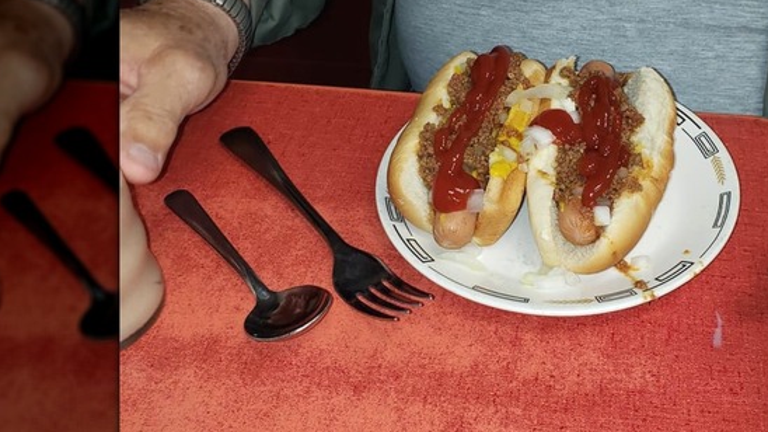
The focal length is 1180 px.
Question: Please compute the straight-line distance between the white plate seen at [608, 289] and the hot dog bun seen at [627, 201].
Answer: Around 73 mm, point to point.

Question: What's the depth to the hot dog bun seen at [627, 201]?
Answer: Estimated at 729 mm.

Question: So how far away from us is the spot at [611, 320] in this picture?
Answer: About 650 mm from the camera.

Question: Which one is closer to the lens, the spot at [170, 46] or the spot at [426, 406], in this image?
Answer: The spot at [426, 406] is the nearer one.

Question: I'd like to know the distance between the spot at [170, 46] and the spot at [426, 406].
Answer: roughly 301 mm

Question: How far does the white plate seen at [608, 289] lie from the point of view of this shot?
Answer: Maybe 678 mm.

